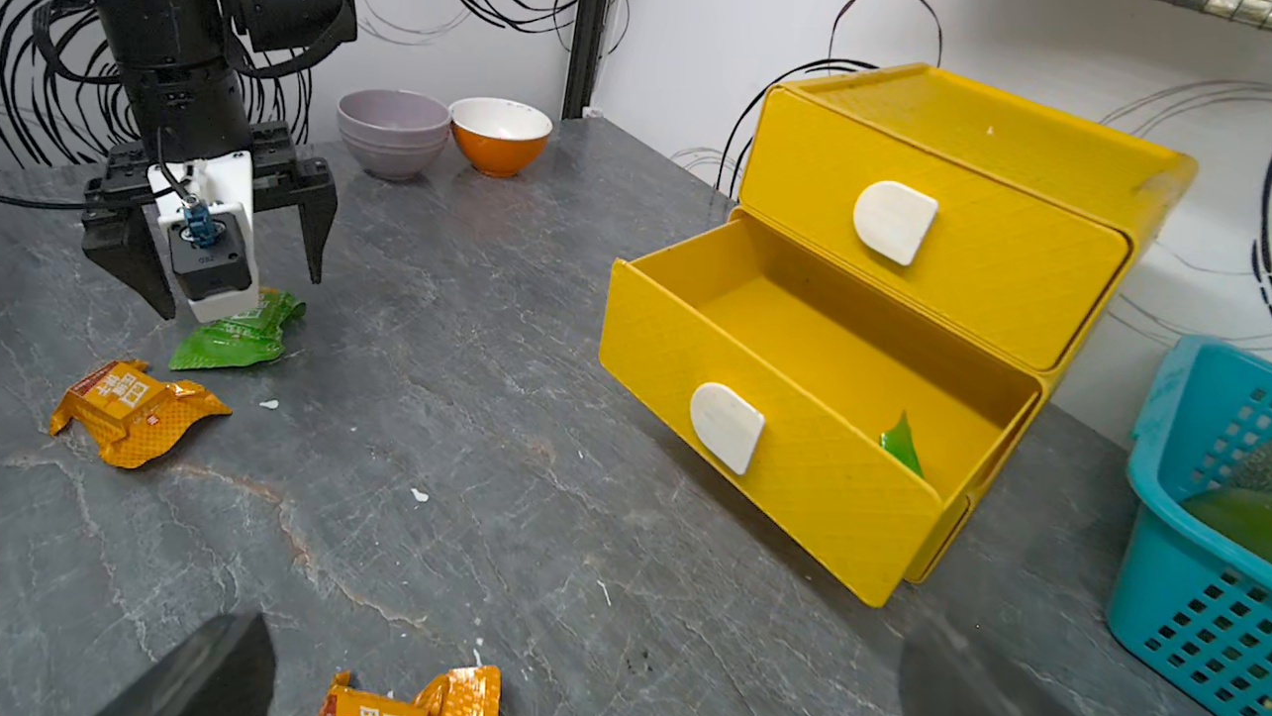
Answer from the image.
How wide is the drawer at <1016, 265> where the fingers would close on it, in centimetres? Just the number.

6.9

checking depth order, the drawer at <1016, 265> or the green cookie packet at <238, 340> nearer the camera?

drawer

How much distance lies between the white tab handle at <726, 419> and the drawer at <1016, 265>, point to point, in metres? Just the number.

0.152

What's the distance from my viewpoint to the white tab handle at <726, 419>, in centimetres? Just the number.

31.3

